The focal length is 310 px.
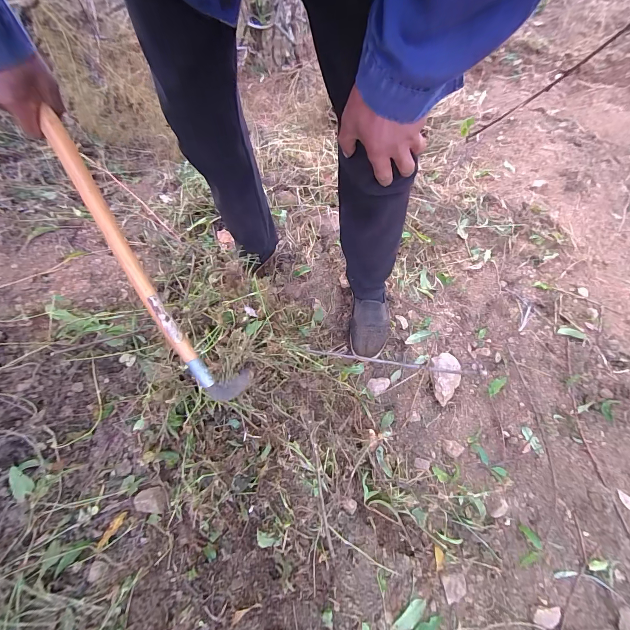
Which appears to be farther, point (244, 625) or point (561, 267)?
point (561, 267)

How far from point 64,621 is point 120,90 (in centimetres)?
169.5

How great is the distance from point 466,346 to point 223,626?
2.544 ft

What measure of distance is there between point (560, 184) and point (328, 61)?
1.172 m

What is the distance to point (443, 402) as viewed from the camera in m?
0.715

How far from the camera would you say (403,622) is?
23.03 inches

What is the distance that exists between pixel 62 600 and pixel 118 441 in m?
0.267

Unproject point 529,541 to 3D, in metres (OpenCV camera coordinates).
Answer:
(0.425, 0.448, 0.624)

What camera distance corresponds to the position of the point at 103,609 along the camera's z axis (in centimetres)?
57.4

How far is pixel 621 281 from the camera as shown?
95.8cm

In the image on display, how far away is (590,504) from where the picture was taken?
0.635 meters

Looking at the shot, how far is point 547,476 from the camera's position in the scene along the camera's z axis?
2.186ft

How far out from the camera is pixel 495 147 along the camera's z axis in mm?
1326

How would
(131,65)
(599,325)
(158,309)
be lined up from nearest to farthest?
(158,309), (599,325), (131,65)

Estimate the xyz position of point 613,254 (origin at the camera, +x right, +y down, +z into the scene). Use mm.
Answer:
(976, -197, 1029)

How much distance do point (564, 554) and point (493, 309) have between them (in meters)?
0.536

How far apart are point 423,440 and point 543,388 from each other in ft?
1.069

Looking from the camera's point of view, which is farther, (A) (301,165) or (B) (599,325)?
(A) (301,165)

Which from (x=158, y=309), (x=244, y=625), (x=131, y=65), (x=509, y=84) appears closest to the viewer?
(x=158, y=309)

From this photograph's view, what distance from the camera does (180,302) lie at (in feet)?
2.465

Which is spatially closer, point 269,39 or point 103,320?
point 103,320

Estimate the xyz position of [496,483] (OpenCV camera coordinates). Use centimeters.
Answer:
(38.8, 36.0, 67.2)

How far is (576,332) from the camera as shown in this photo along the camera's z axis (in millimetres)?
806
